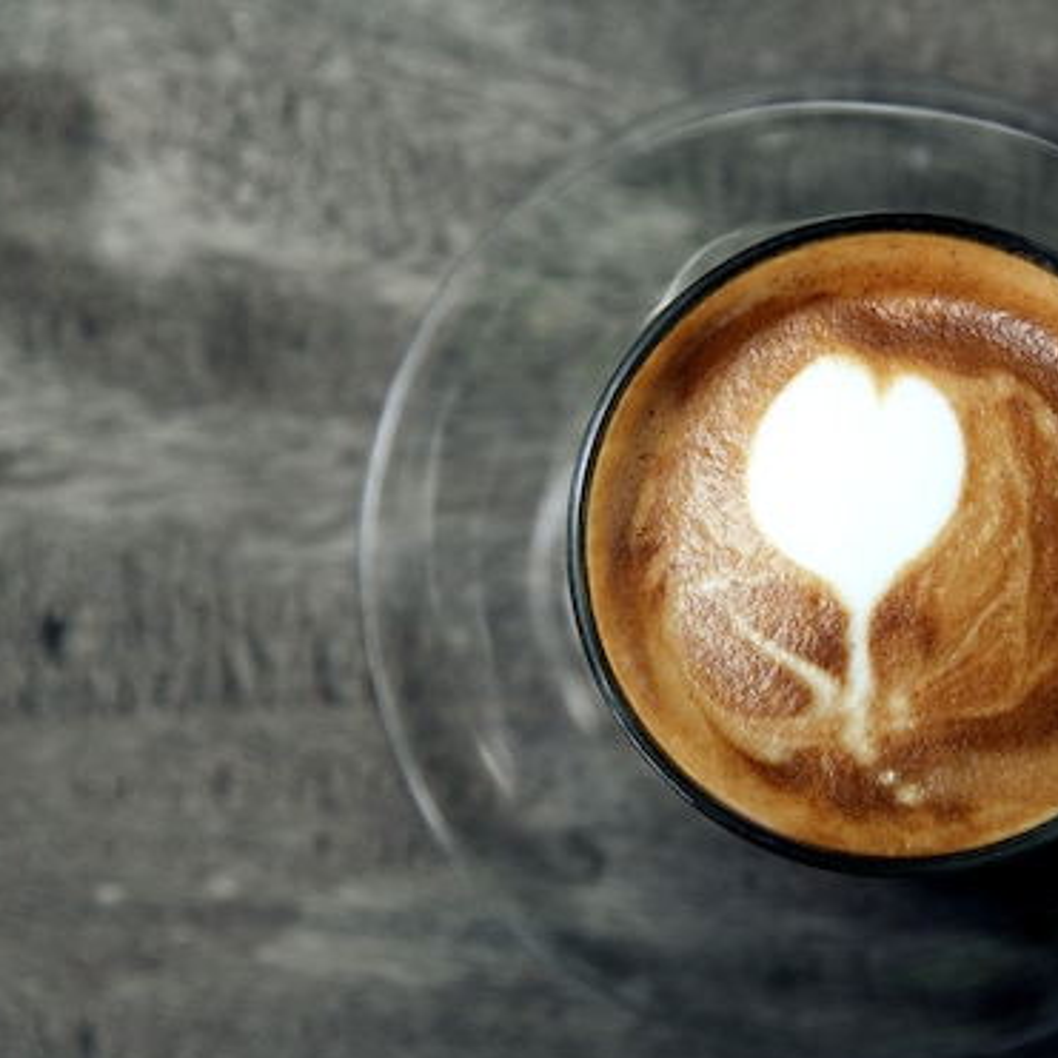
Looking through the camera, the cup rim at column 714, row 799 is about 14 inches away.
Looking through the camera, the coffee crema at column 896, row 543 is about 14 inches away.
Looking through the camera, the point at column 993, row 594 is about 14 inches away.
